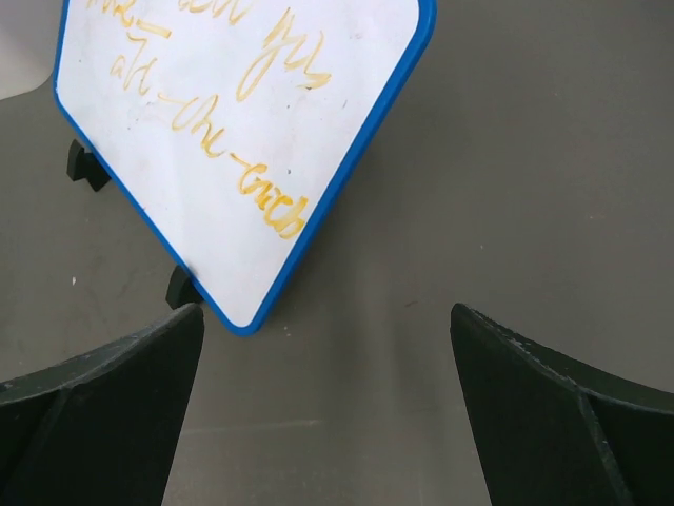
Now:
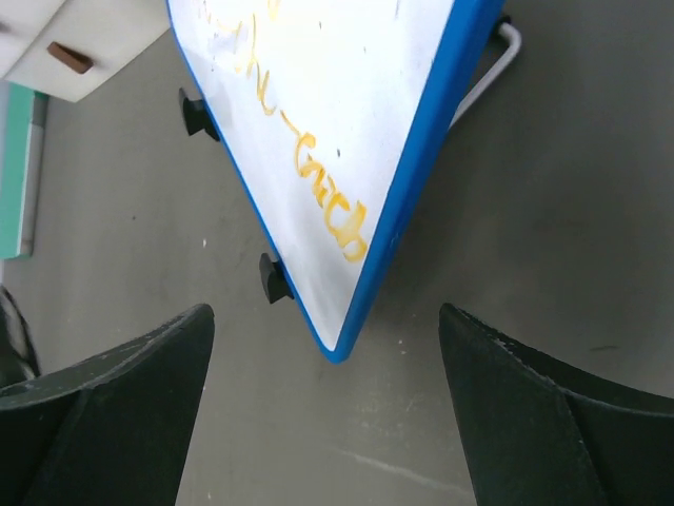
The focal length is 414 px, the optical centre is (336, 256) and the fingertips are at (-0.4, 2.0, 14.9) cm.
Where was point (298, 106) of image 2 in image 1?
[253, 149]
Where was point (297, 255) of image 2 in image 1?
[218, 258]
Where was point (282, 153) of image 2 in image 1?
[225, 182]
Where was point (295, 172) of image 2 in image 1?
[237, 192]
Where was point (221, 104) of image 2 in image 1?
[134, 154]
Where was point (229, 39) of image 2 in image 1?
[171, 107]
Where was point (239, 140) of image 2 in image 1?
[155, 180]
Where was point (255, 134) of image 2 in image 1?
[188, 172]
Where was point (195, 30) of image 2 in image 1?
[110, 98]
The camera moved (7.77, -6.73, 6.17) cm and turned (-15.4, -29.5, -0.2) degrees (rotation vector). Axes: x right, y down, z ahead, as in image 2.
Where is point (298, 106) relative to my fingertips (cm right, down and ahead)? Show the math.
In image 1: (253, 149)
Lens distortion: small
With the camera's turn undone = (253, 149) rotated by (15.4, 29.5, 0.2) degrees = (477, 10)
Disparity in x = 477 − 298 = 179 px
Pixels from centre = 477 − 336 = 141 px
Depth = (focal length × move right − pixels from centre × move ahead) / disparity = (414 × 7.77 − 141 × 6.17) / 179 = (3216.78 − 869.97) / 179 = 2346.81 / 179 = 13.1 cm
Right of the camera = (x − centre x) × depth / focal length = (298 − 336) × 13.1 / 414 = -1.2 cm
Down from the camera = (y − centre y) × depth / focal length = (106 − 256) × 13.1 / 414 = -4.7 cm
From the fingertips = (right, down, depth) − fingertips = (-1.2, -4.7, 13.1) − (-0.4, 2.0, 14.9) = (-0.8, -6.7, -1.8) cm
Between the fingers? no
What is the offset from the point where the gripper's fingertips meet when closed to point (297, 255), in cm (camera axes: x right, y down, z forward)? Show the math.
In image 1: (218, 258)
Lens distortion: small
With the camera's turn undone = (218, 258) rotated by (15.4, 29.5, 0.2) degrees = (437, 142)
Disparity in x = 437 − 297 = 140 px
Pixels from centre = 437 − 336 = 101 px
Depth = (focal length × move right − pixels from centre × move ahead) / disparity = (414 × 7.77 − 101 × 6.17) / 140 = (3216.78 − 623.17) / 140 = 2593.61 / 140 = 18.5 cm
Right of the camera = (x − centre x) × depth / focal length = (297 − 336) × 18.5 / 414 = -1.7 cm
Down from the camera = (y − centre y) × depth / focal length = (255 − 256) × 18.5 / 414 = 0.0 cm
From the fingertips = (right, down, depth) − fingertips = (-1.7, 0.0, 18.5) − (-0.4, 2.0, 14.9) = (-1.3, -2.0, 3.6) cm
Between the fingers? no
